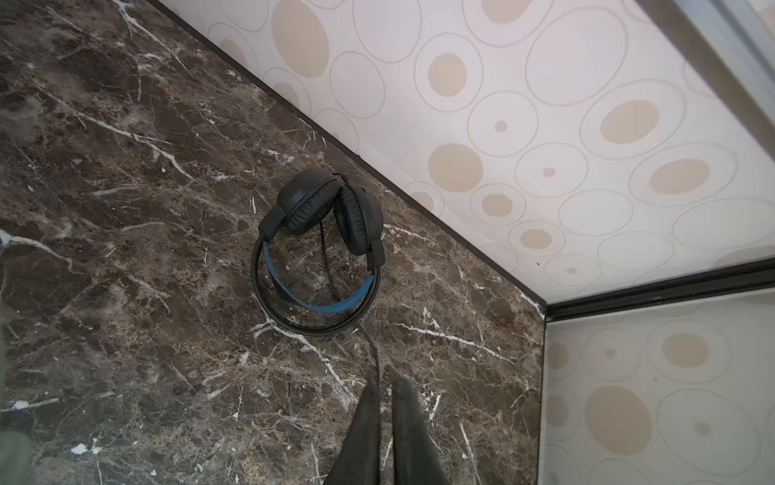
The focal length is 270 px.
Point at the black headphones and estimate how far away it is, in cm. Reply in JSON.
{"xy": [316, 192], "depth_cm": 35.7}
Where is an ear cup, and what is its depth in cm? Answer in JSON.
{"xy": [348, 213], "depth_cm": 38.4}
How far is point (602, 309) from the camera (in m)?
0.588
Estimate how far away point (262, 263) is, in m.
0.390
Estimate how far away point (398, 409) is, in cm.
7.9
